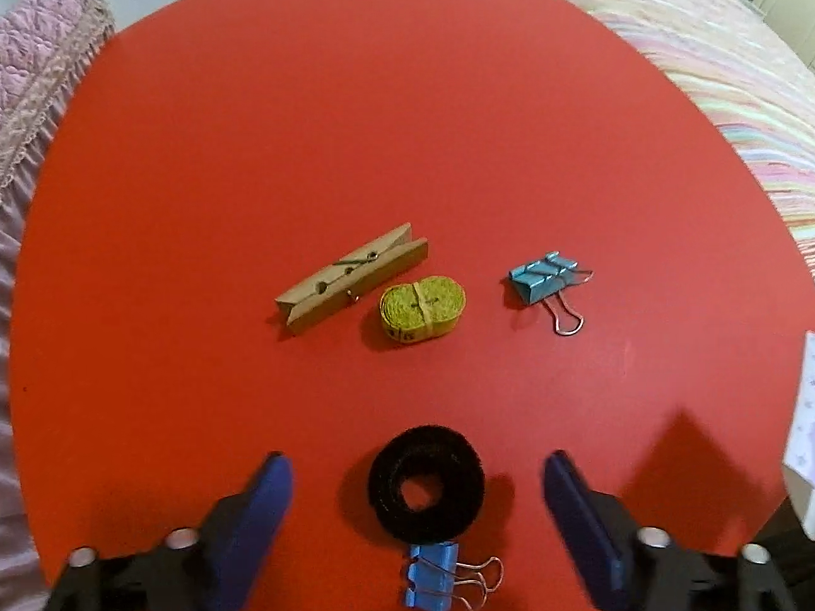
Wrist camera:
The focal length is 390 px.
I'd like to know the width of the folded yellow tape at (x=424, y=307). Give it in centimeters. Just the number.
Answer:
2.1
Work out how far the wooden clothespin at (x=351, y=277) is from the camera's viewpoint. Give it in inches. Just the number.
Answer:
5.4
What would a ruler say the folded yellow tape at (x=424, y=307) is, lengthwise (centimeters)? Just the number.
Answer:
3.1
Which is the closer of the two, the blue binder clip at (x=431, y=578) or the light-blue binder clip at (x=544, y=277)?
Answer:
blue binder clip
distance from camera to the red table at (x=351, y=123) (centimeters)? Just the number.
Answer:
17.7
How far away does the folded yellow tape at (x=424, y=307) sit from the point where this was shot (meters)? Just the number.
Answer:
0.134
